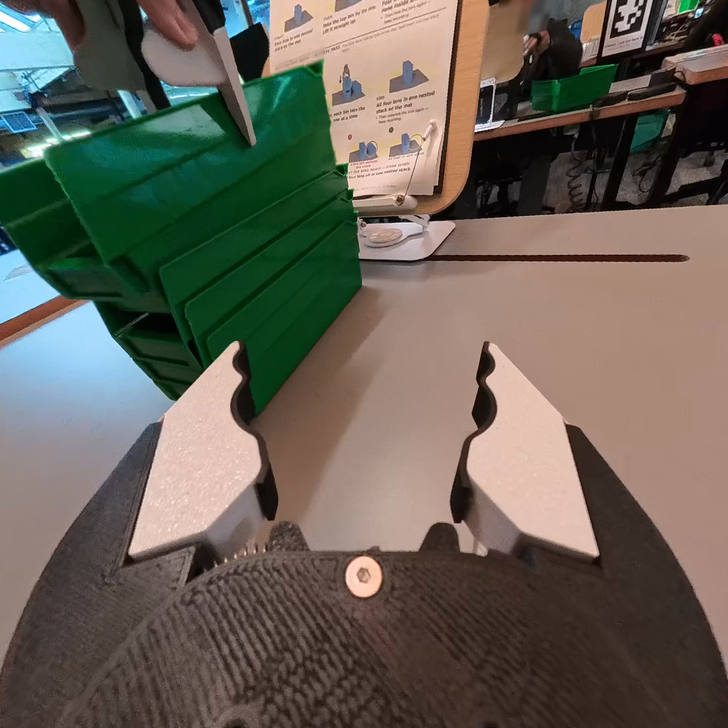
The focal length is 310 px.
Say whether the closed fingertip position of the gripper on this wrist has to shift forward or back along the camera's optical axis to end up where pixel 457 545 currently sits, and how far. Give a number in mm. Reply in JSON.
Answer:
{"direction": "back", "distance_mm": 95}

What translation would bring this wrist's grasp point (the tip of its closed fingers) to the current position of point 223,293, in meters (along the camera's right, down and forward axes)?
(-0.108, -0.040, 0.082)

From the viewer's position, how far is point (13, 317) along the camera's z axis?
0.638 metres

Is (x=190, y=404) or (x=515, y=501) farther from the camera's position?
(x=190, y=404)

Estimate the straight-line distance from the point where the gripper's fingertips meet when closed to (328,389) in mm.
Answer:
168

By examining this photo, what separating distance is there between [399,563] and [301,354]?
307mm

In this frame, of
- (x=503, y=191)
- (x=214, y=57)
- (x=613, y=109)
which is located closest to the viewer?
(x=214, y=57)

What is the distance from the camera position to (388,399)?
284 mm

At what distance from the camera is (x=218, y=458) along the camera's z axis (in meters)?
0.074

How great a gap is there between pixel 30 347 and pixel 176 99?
3823 millimetres

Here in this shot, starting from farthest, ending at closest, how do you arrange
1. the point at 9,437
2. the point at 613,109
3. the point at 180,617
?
the point at 613,109 > the point at 9,437 > the point at 180,617

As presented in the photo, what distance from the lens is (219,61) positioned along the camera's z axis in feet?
0.667

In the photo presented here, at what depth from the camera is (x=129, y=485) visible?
0.068 meters

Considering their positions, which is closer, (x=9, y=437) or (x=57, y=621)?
(x=57, y=621)

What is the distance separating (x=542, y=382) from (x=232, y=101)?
324mm

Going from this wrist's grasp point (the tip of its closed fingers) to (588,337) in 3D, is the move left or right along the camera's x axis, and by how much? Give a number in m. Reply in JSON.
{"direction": "right", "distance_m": 0.213}

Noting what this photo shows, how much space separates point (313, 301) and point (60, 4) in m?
0.245

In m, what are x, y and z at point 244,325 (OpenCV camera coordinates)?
(-0.101, -0.033, 0.259)

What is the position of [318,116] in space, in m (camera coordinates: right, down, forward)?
(-0.046, -0.249, 0.308)

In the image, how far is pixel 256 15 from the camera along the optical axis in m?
4.836

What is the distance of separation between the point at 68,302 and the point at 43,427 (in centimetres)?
49.7

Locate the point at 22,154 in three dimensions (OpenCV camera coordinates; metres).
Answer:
(-5.557, -3.407, 4.977)

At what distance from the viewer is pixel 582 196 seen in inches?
85.89

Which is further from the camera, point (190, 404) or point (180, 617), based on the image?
point (190, 404)

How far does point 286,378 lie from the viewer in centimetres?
33.1

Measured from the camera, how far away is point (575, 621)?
45 millimetres

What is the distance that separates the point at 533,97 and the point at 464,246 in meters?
1.477
